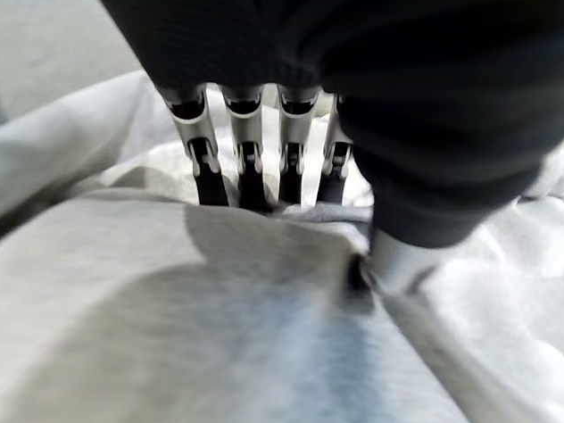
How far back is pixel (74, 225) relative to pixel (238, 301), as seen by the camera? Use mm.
30

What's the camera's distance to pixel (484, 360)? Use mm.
65

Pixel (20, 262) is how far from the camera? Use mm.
63

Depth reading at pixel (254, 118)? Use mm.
137

